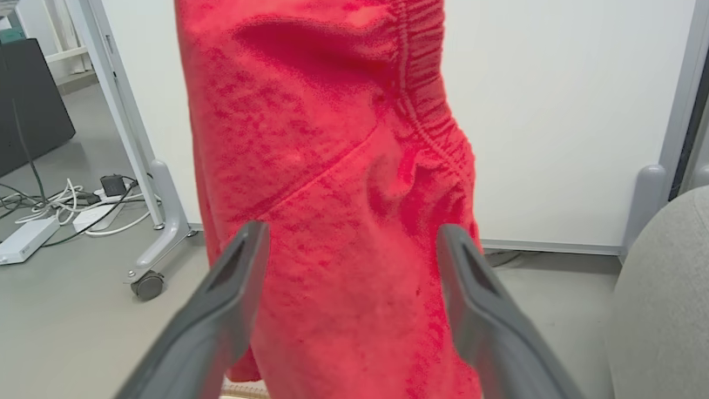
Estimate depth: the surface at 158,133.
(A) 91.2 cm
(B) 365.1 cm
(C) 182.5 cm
(A)
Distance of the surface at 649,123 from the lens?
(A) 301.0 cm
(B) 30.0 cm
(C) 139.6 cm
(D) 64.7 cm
(D)
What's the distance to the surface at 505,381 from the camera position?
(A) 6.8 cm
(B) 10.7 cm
(A)
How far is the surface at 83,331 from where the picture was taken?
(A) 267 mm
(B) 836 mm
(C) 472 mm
(B)
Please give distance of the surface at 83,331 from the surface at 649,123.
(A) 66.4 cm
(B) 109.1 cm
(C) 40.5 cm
(B)
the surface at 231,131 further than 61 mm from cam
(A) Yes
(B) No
(A)
